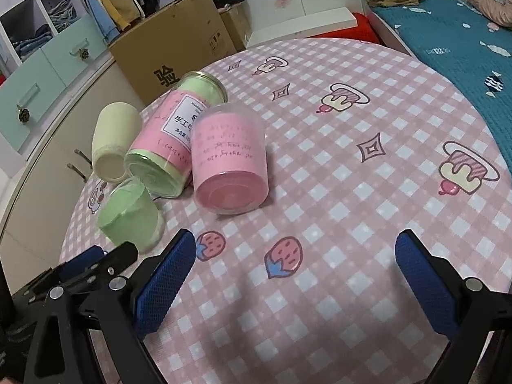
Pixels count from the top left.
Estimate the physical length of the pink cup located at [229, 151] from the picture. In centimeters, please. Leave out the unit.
9.1
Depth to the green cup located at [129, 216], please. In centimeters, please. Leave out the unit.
17.6
